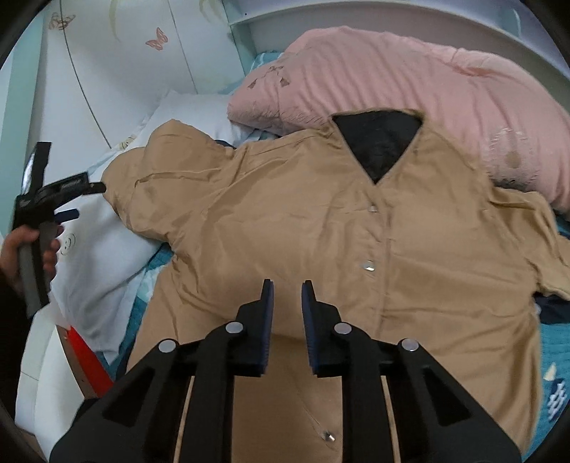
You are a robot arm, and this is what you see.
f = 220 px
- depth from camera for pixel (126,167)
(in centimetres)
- Estimated at 31.2 centimetres.
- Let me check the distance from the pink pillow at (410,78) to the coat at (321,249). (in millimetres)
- Somewhere around 341 millimetres.
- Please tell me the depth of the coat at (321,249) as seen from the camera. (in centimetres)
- About 22.7 centimetres from the camera.
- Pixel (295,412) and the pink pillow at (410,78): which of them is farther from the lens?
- The pink pillow at (410,78) sits farther back.
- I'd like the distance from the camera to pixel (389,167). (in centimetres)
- Roughly 27.1 centimetres.
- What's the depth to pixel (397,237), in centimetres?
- Pixel (397,237) sits about 22.8 centimetres away.
